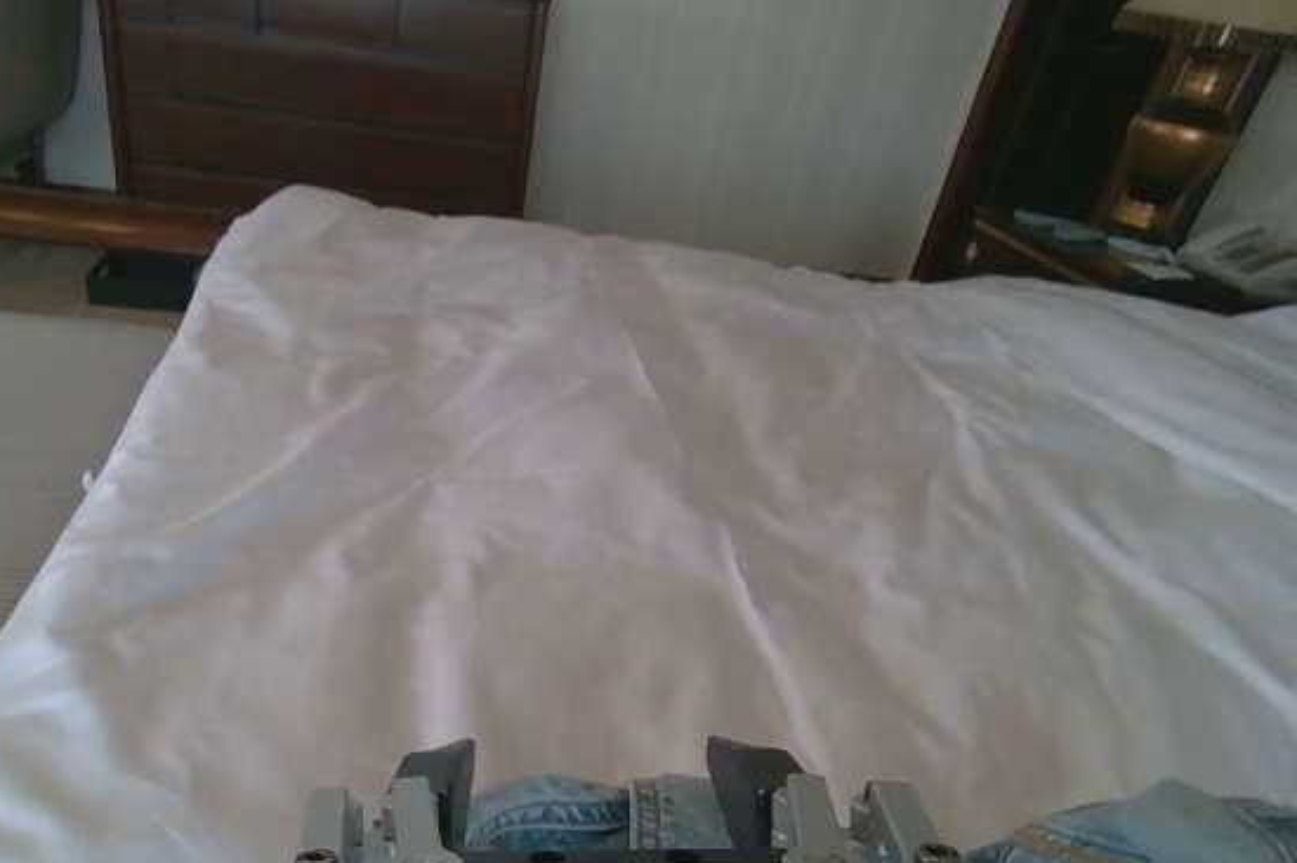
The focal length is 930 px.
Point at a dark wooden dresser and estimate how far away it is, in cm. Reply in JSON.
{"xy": [387, 90], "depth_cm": 258.3}
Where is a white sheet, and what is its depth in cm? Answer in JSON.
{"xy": [550, 496], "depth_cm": 68.7}
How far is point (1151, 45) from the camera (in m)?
2.951
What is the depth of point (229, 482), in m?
0.643
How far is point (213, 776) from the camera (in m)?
0.424
